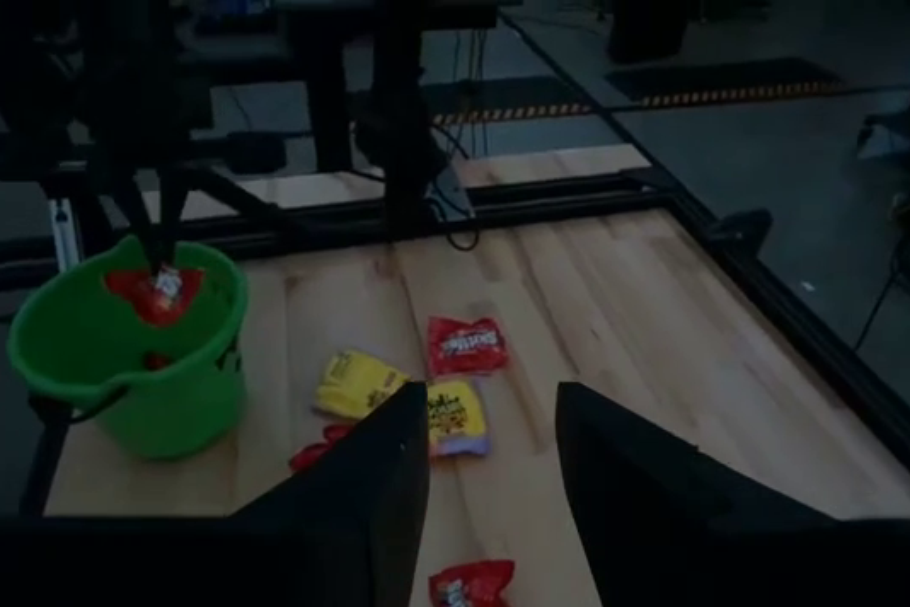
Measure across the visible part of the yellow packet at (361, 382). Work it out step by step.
Actual span: about 6.4 cm
Endpoints: (345, 416), (374, 358)
Apparent span = sqrt((374 - 345)^2 + (416 - 358)^2) = 65 px
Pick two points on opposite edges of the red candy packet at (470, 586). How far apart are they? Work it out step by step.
Actual span: about 5.4 cm
Endpoints: (430, 586), (505, 586)
Apparent span = 505 - 430 = 75 px
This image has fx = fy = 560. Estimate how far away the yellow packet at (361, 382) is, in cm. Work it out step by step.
Distance from the camera = focal length * actual span / apparent span = 560 * 6.4 / 65 = 55.1 cm
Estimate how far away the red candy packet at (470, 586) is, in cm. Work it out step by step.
Distance from the camera = focal length * actual span / apparent span = 560 * 5.4 / 75 = 40.3 cm
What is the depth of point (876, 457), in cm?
49.4
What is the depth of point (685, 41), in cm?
381.7
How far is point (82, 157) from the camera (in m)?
0.357
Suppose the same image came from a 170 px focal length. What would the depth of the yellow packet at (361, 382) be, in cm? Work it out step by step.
Distance from the camera = focal length * actual span / apparent span = 170 * 6.4 / 65 = 16.7 cm
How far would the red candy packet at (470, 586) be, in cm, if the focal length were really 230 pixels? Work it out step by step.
Distance from the camera = focal length * actual span / apparent span = 230 * 5.4 / 75 = 16.6 cm
